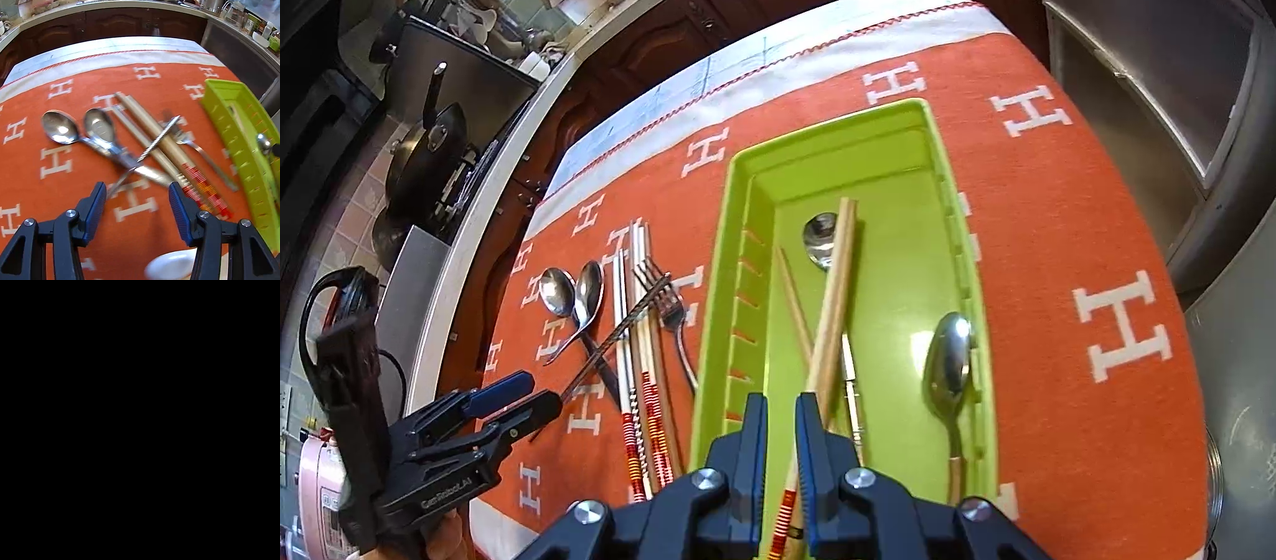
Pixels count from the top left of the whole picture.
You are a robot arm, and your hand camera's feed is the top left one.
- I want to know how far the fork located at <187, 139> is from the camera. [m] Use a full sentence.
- Along the camera's viewing axis, the fork located at <187, 139> is 0.206 m out.
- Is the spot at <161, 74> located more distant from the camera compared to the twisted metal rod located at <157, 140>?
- yes
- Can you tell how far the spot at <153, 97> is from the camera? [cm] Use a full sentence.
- The z-distance from the camera to the spot at <153, 97> is 24.6 cm.
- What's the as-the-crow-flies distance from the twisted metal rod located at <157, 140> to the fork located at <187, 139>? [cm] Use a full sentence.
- distance from the twisted metal rod located at <157, 140> to the fork located at <187, 139> is roughly 4.8 cm
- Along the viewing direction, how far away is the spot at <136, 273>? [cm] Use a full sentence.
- Seen from the camera, the spot at <136, 273> lies at a depth of 11.2 cm.
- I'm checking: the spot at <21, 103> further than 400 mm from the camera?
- no
